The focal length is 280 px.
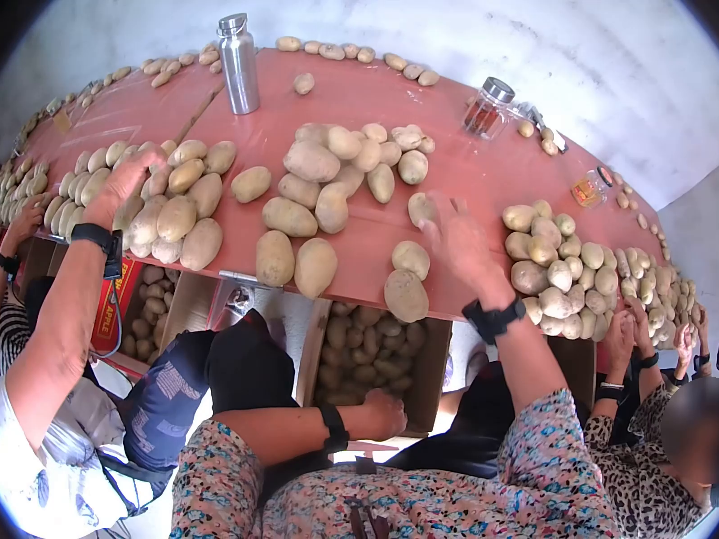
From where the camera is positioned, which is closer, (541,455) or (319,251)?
(541,455)

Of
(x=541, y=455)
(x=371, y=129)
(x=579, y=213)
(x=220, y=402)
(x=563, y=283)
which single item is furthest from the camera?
(x=579, y=213)

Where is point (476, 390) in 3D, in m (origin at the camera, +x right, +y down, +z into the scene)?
(0.231, 0.237, 0.474)

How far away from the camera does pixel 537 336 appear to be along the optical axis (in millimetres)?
296

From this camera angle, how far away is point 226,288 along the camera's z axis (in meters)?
0.773

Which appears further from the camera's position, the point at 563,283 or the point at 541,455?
the point at 563,283

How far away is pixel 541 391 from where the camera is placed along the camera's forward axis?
10.66 inches

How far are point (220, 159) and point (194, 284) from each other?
290 millimetres

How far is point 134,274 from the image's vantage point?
0.615 meters

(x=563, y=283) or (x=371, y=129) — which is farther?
(x=371, y=129)

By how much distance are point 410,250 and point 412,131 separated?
0.259 metres

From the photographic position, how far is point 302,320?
2.620 feet

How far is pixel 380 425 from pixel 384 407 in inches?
1.45

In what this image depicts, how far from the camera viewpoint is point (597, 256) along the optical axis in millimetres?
401

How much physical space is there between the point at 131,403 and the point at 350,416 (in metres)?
0.432

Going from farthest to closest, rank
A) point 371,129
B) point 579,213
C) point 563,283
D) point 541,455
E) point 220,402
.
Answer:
point 579,213 → point 371,129 → point 563,283 → point 220,402 → point 541,455

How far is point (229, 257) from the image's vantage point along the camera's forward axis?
42.7cm

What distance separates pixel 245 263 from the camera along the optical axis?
16.89 inches

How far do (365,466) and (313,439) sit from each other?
135 millimetres

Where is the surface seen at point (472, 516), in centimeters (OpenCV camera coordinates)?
(10.9, 23.8, 17.1)

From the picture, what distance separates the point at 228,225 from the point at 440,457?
558mm

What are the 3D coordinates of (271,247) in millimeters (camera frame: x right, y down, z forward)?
(-120, -31, 365)

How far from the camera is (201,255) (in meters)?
0.361
